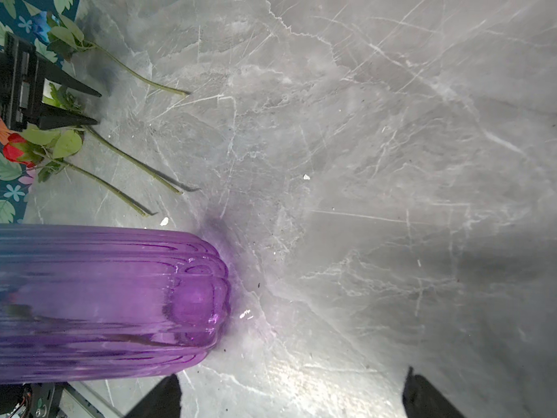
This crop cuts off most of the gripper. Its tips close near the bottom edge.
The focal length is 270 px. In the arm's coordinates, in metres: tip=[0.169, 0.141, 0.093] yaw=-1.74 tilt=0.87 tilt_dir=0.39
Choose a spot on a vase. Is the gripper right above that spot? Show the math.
Vase: at (12, 303)
Where the gripper would land: (362, 356)
Gap right in the image ≈ -0.149 m
Gap up in the image ≈ 0.026 m
Image right, in the arm's axes = (cos(yaw), sin(yaw)) = (cos(-1.74), sin(-1.74)) = (-0.168, -0.986)
Image up, in the arm's axes = (-sin(yaw), cos(yaw)) = (0.986, -0.168)
Move = gap right * image right + gap up * image up = -0.149 * (-0.168, -0.986) + 0.026 * (0.986, -0.168) = (0.051, 0.143) m
Goal = tip + move = (0.169, 0.141) + (0.051, 0.143) = (0.220, 0.284) m
Length of the move = sqrt(0.051^2 + 0.143^2) = 0.152 m
Lined up (within 0.02 m)? 0.152 >= 0.02, so no
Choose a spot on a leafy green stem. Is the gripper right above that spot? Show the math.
Leafy green stem: at (141, 165)
Where the gripper would land: (362, 356)
Gap right in the image ≈ -0.267 m
Gap up in the image ≈ 0.188 m
Image right, in the arm's axes = (cos(yaw), sin(yaw)) = (cos(-1.74), sin(-1.74)) = (-0.168, -0.986)
Image up, in the arm's axes = (-sin(yaw), cos(yaw)) = (0.986, -0.168)
Move = gap right * image right + gap up * image up = -0.267 * (-0.168, -0.986) + 0.188 * (0.986, -0.168) = (0.230, 0.232) m
Goal = tip + move = (0.169, 0.141) + (0.230, 0.232) = (0.399, 0.373) m
Length of the move = sqrt(0.230^2 + 0.232^2) = 0.327 m
Lined up (within 0.02 m)? 0.327 >= 0.02, so no
